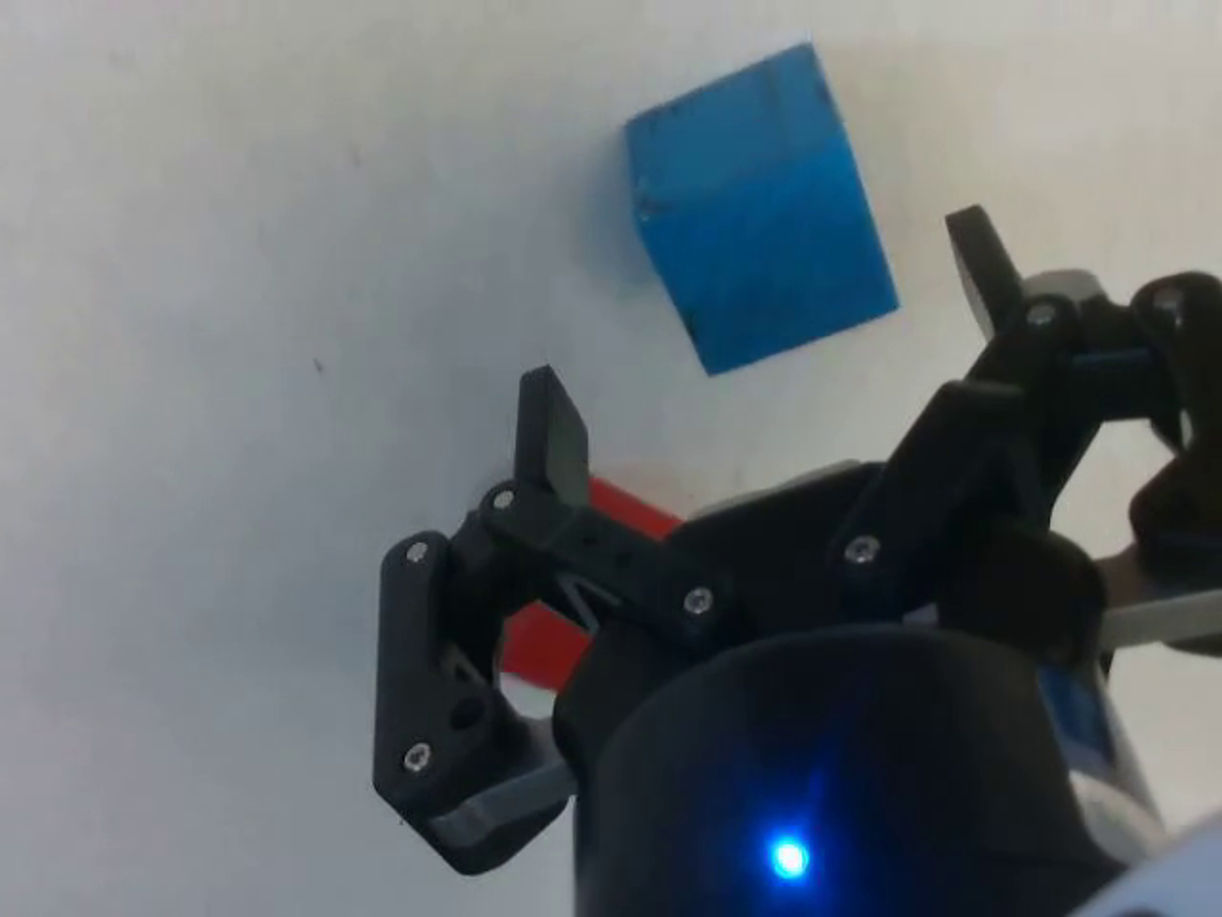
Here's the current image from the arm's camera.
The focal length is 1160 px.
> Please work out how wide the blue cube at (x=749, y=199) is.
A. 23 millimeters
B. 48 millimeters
B
